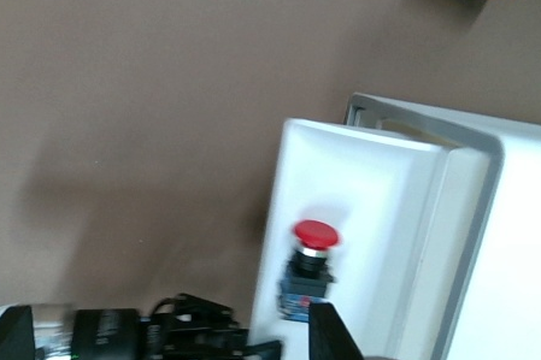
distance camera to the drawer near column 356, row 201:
37.0 cm
